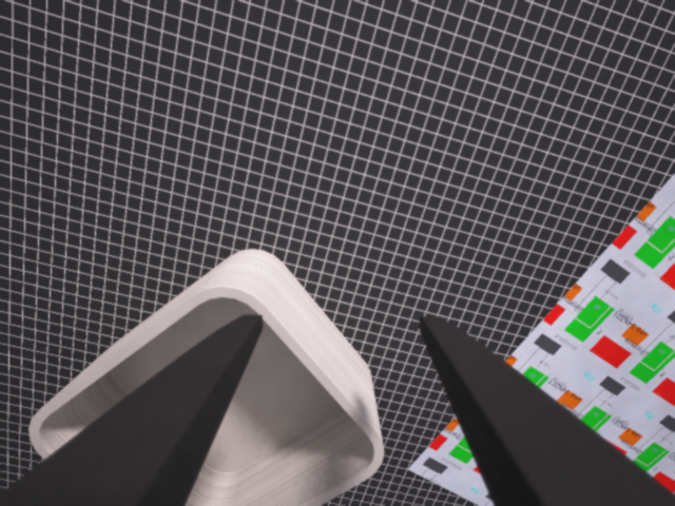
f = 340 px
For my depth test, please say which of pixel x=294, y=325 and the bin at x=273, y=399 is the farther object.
bin at x=273, y=399
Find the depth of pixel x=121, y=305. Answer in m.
0.230
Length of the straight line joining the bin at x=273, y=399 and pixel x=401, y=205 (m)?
0.166
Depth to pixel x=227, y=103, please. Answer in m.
0.194
